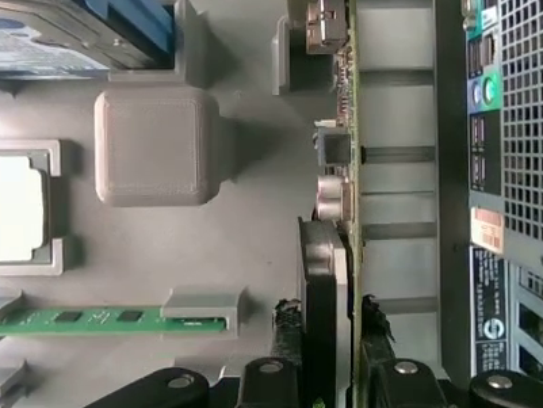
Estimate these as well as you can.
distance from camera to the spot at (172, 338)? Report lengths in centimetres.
Approximately 28.1 centimetres

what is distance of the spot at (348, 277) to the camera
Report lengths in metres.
Approximately 0.140 metres

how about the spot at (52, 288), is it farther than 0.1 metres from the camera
Yes

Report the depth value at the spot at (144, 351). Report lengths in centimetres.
Approximately 28.2 centimetres

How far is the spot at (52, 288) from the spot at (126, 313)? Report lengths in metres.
Approximately 0.043 metres

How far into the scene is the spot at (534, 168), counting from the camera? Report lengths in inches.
Approximately 7.5 inches

